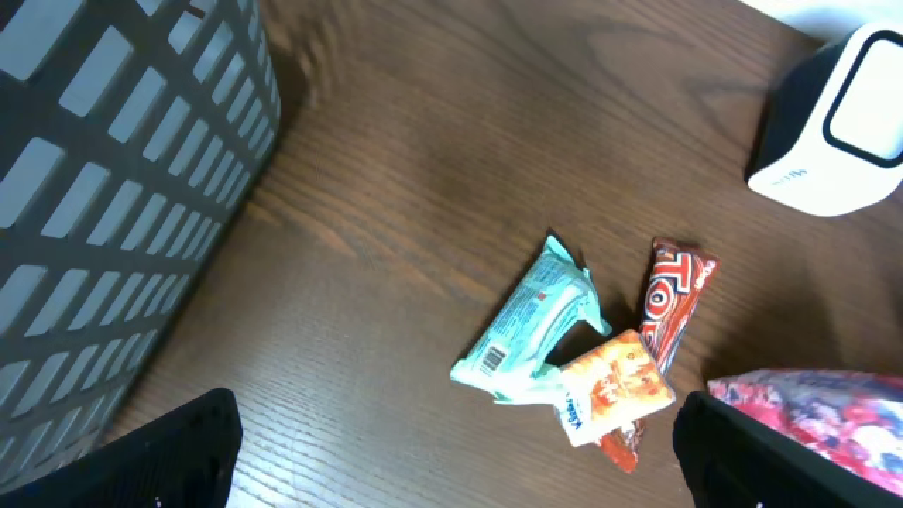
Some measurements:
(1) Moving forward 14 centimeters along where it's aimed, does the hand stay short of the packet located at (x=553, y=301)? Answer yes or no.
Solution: yes
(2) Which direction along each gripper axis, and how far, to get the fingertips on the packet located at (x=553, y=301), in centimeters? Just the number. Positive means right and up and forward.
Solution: (+6.8, -9.5, +19.8)
